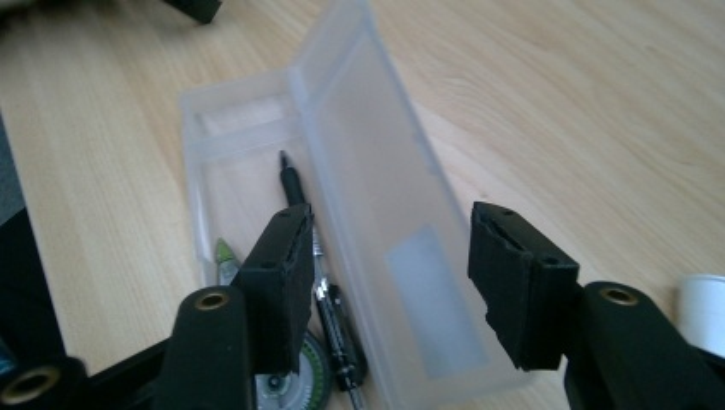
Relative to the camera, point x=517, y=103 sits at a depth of 25.2 centimetres.
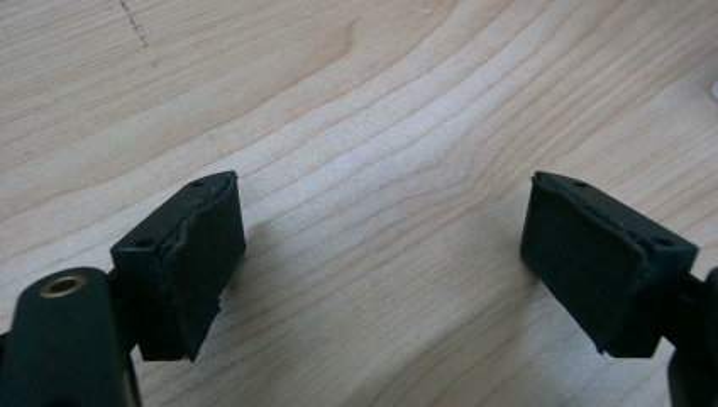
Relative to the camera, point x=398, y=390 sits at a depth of 8.7 centimetres.
